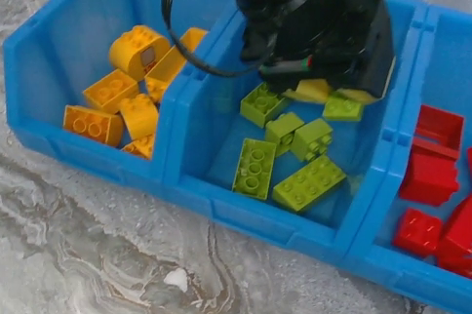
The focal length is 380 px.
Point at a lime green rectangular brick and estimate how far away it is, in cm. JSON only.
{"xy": [339, 107], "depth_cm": 32.7}
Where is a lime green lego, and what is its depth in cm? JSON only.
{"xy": [302, 189], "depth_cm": 34.3}
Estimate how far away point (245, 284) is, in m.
0.322
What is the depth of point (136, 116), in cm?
35.9
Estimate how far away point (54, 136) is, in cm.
32.3
